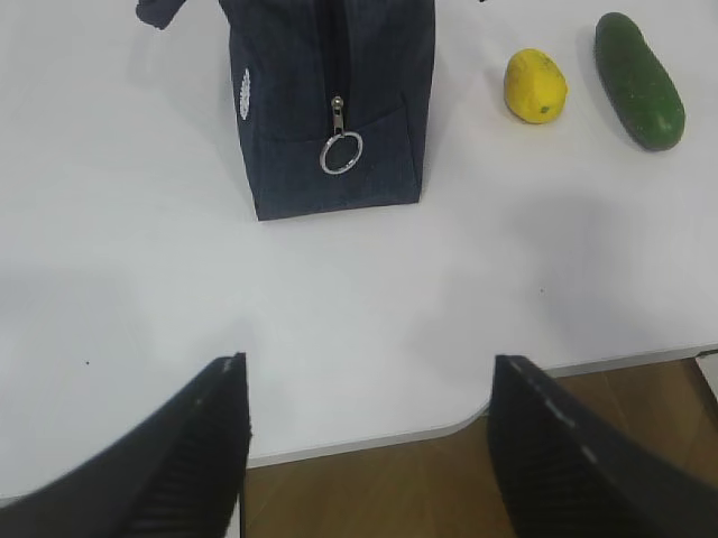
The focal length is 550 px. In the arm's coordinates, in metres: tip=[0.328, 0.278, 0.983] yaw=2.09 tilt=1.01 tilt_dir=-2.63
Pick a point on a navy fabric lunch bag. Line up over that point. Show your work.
Navy fabric lunch bag: at (327, 101)
Spot straight below the gripper: below the image
Error right in the image ≈ -0.024 m
Error up in the image ≈ 0.245 m
Image right, in the arm's axes = (cos(yaw), sin(yaw)) = (cos(2.09), sin(2.09)) = (-0.496, 0.868)
Image up, in the arm's axes = (-sin(yaw), cos(yaw)) = (-0.868, -0.496)
Move = error right × image right + error up × image up = -0.024 × (-0.496, 0.868) + 0.245 × (-0.868, -0.496) = (-0.201, -0.142) m
New position = tip + move = (0.328, 0.278) + (-0.201, -0.142) = (0.127, 0.136) m
Length of the move = √((-0.201)² + (-0.142)²) = 0.246 m
Lined up to begin with (within 0.02 m)? 0.246 ≥ 0.02, so no
